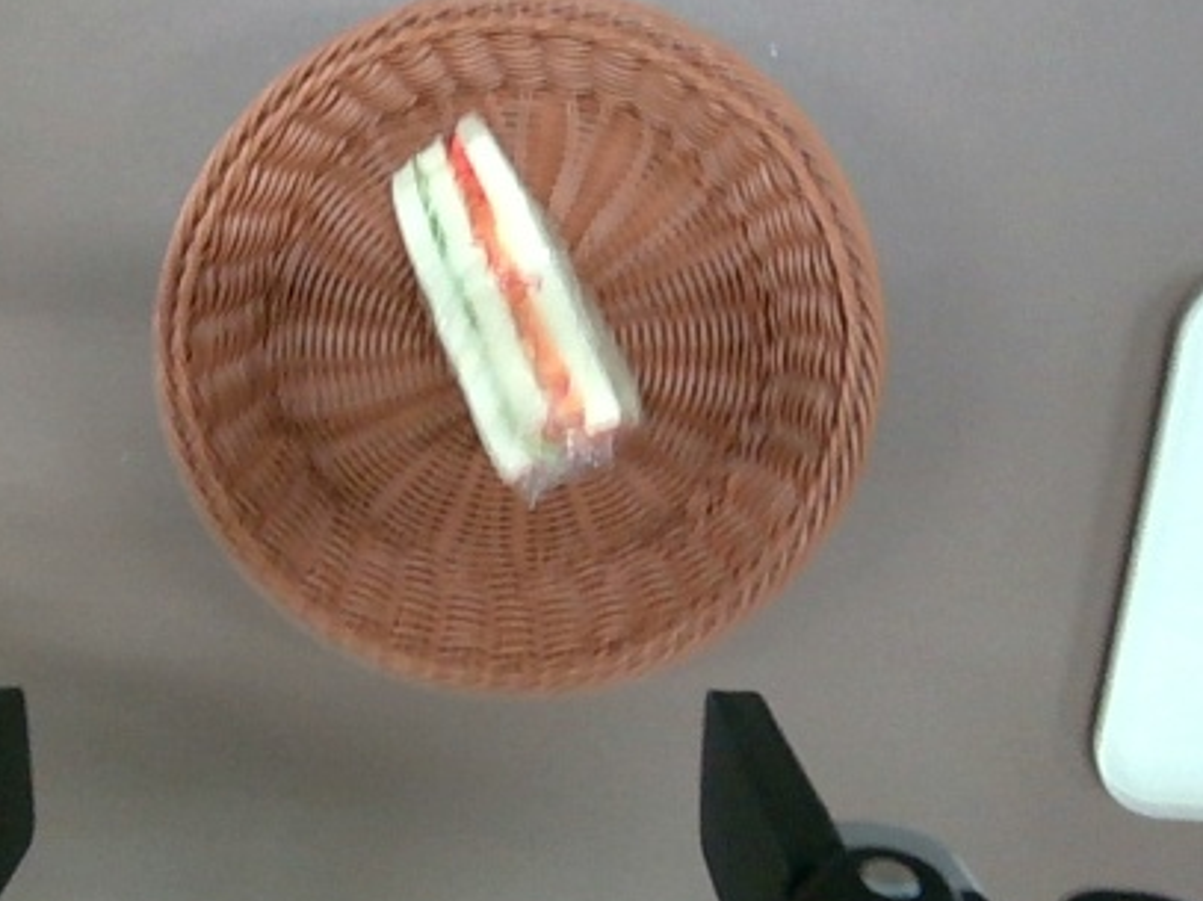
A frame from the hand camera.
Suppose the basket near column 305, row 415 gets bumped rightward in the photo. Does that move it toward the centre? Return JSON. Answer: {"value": "yes"}
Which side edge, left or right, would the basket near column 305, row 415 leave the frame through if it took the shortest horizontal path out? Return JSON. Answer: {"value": "left"}
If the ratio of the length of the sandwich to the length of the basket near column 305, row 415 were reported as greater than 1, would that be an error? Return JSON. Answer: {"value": "yes"}
